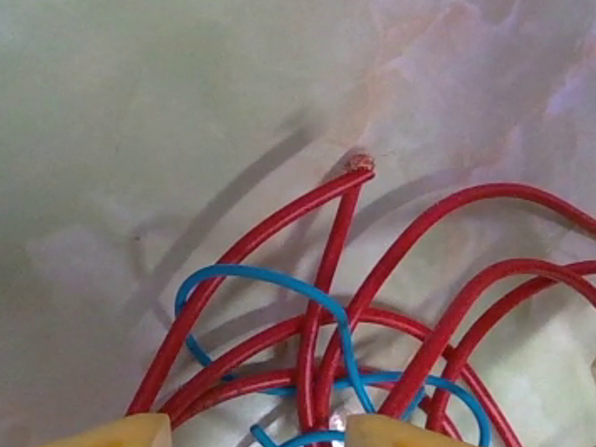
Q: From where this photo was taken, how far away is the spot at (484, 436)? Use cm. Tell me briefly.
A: The distance from the camera to the spot at (484, 436) is 14.7 centimeters.
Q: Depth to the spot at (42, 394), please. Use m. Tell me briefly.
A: In this image, the depth of the spot at (42, 394) is roughly 0.114 meters.
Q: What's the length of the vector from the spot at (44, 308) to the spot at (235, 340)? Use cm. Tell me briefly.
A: As the crow flies, the spot at (44, 308) to the spot at (235, 340) is 3.7 centimeters.
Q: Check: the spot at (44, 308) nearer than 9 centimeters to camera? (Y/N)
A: N
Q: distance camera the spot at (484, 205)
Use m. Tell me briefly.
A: In camera coordinates, the spot at (484, 205) has a depth of 0.156 meters.
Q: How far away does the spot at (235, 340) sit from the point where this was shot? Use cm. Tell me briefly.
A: In this image, the depth of the spot at (235, 340) is roughly 12.9 centimeters.
